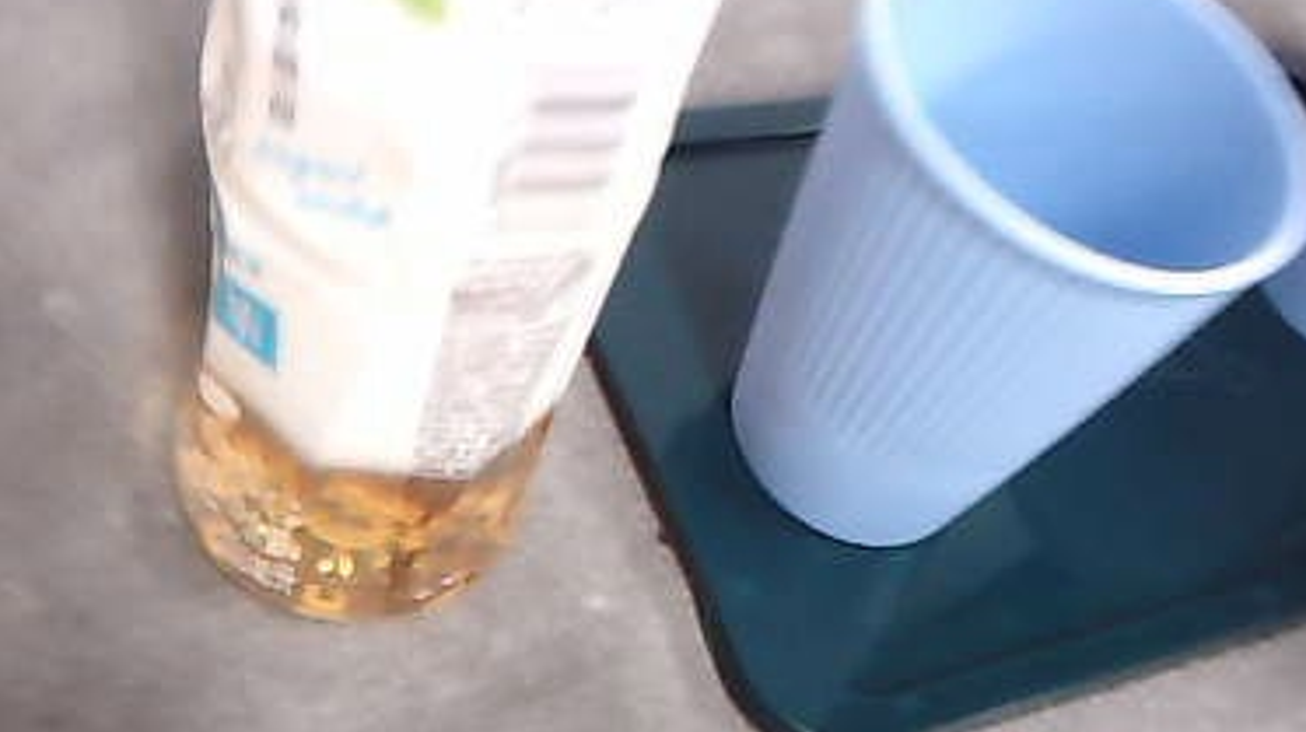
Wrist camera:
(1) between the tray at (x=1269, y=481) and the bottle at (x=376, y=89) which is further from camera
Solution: tray
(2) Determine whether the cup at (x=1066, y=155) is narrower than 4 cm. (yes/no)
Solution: No
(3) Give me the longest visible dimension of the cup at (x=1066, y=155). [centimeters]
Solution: 11.9
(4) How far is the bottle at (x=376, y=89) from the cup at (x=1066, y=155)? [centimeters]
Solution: 16.6
